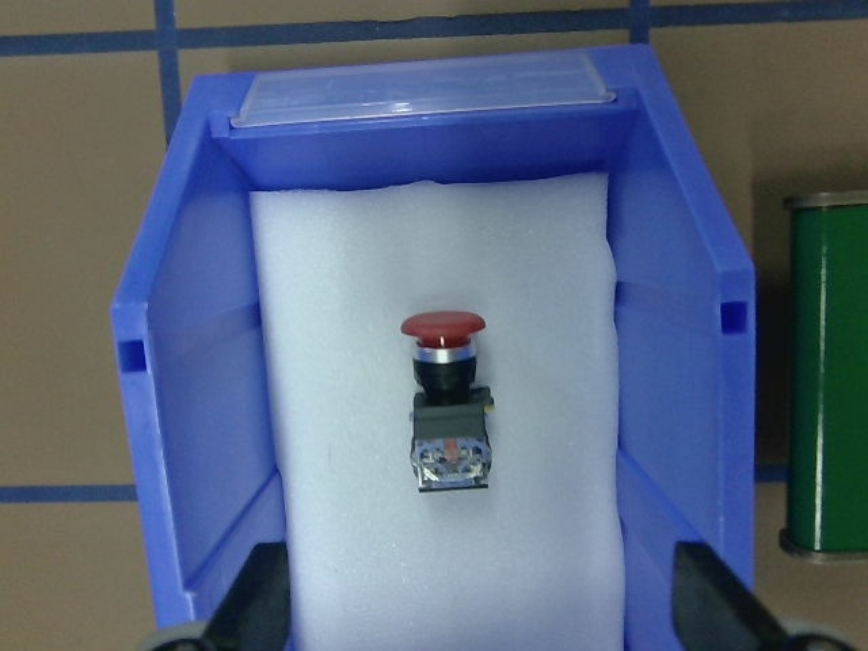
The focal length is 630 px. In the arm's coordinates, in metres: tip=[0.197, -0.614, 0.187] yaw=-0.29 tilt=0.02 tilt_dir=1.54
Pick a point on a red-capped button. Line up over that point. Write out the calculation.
Red-capped button: at (436, 328)
Spot straight below the gripper: (468, 430)
Gap right in the image ≈ -0.014 m
Gap up in the image ≈ 0.047 m
Image right, in the arm's axes = (cos(yaw), sin(yaw)) = (cos(-0.29), sin(-0.29)) = (0.958, -0.286)
Image up, in the arm's axes = (-sin(yaw), cos(yaw)) = (0.286, 0.958)
Move = gap right · image right + gap up · image up = -0.014 · (0.958, -0.286) + 0.047 · (0.286, 0.958) = (0.000, 0.049) m
New position = tip + move = (0.197, -0.614) + (0.000, 0.049) = (0.197, -0.565) m
Distance to move = √(0.000² + 0.049²) = 0.049 m
Lined up already (within 0.02 m)? 0.049 ≥ 0.02, so no
